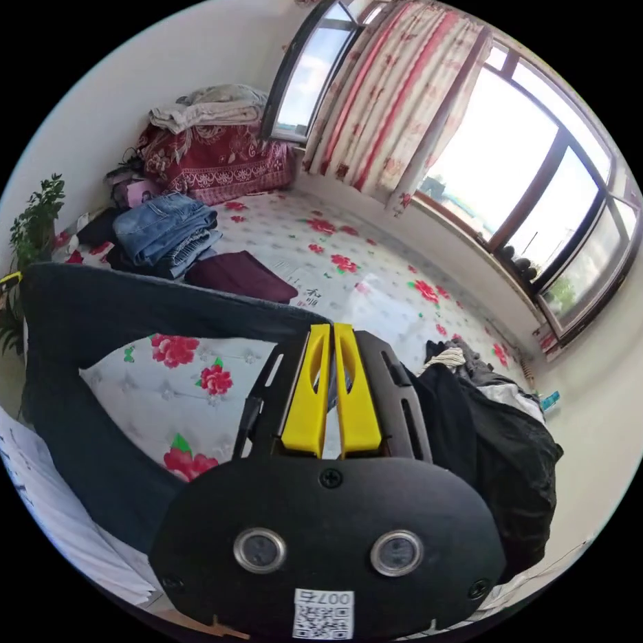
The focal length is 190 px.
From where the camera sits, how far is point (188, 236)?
499 mm

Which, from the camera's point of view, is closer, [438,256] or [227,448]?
[227,448]

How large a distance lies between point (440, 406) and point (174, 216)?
933mm

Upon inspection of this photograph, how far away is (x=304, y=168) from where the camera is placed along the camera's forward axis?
3.866 ft

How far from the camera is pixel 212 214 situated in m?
0.56

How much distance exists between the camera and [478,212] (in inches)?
41.40

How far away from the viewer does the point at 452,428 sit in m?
0.37

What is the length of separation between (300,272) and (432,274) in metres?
0.99

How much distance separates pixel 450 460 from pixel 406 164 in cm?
142.1

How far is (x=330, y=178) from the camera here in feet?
3.87

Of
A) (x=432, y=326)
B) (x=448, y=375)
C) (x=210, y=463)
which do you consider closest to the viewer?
(x=210, y=463)

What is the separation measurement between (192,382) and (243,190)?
120.0 centimetres

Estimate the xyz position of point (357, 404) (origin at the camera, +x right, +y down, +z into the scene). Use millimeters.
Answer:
(13, 31, 68)

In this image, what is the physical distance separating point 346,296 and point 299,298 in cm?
20.0

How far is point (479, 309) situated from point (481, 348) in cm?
48.5

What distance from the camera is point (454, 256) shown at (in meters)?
1.14

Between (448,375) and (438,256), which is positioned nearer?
(448,375)

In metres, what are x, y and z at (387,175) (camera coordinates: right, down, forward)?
(0.414, -0.933, 1.001)

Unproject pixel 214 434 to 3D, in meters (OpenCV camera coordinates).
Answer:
(-0.234, 0.241, 0.339)

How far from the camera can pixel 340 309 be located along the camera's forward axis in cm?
70.8

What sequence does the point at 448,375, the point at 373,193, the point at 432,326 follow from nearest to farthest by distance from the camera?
the point at 448,375, the point at 432,326, the point at 373,193

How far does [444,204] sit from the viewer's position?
1.14 metres

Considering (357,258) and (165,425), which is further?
(357,258)
